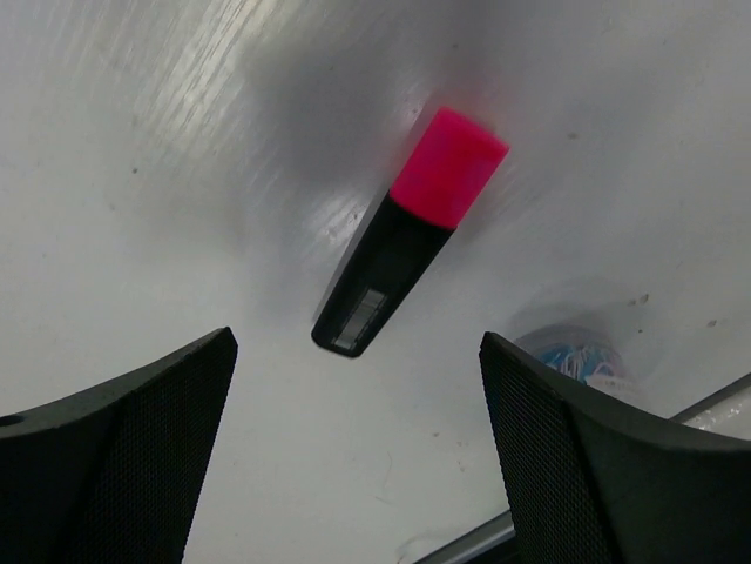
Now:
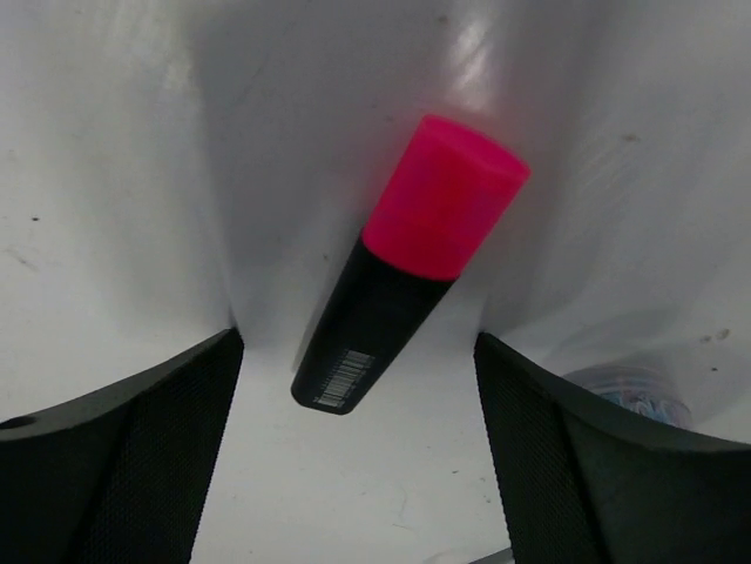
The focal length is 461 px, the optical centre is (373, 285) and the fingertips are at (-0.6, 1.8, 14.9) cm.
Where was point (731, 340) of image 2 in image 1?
[650, 303]
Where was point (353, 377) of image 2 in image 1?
[368, 317]
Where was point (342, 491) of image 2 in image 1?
[336, 453]
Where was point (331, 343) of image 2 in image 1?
[355, 283]
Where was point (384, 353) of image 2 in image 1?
[395, 293]
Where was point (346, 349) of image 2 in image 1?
[367, 288]
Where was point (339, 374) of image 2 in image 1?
[357, 313]
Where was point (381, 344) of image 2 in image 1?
[395, 283]
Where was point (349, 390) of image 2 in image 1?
[362, 331]
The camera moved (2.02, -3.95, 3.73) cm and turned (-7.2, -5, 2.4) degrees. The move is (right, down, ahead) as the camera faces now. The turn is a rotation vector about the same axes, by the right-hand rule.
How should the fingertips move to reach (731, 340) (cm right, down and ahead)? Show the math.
In image 1: (650, 303)
Lens distortion: small
With the camera's turn undone = (650, 303) rotated by (7.2, 5, -2.4) degrees = (709, 231)
Shift in y = 231 - 340 = -109 px
Pixels from centre = 231 - 285 = -54 px
Depth = (focal length * move down - pixels from centre * move ahead) / shift = (461 * (-3.95) - (-54) * 3.73) / (-109) = (-1820.95 - (-201.42)) / (-109) = -1619.53 / (-109) = 14.9 cm
Right of the camera = (x - centre x) * depth / focal length = (731 - 373) * 14.9 / 461 = 11.6 cm
Down from the camera = (y - centre y) * depth / focal length = (340 - 285) * 14.9 / 461 = 1.8 cm
From the fingertips = (right, down, depth) - fingertips = (11.6, 1.8, 14.9) - (-0.6, 1.8, 14.9) = (12.2, 0.0, 0.0) cm
Would the fingertips close on that exact spot? no
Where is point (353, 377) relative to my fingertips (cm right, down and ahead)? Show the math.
In image 1: (368, 317)
Lens distortion: small
With the camera's turn undone = (368, 317) rotated by (7.2, 5, -2.4) degrees = (408, 258)
Shift in y = 258 - 377 = -119 px
Pixels from centre = 258 - 285 = -27 px
Depth = (focal length * move down - pixels from centre * move ahead) / shift = (461 * (-3.95) - (-27) * 3.73) / (-119) = (-1820.95 - (-100.71)) / (-119) = -1720.24 / (-119) = 14.5 cm
Right of the camera = (x - centre x) * depth / focal length = (353 - 373) * 14.5 / 461 = -0.6 cm
Down from the camera = (y - centre y) * depth / focal length = (377 - 285) * 14.5 / 461 = 2.9 cm
From the fingertips = (right, down, depth) - fingertips = (-0.6, 2.9, 14.5) - (-0.6, 1.8, 14.9) = (0.0, 1.1, -0.4) cm
Would the fingertips close on that exact spot? yes
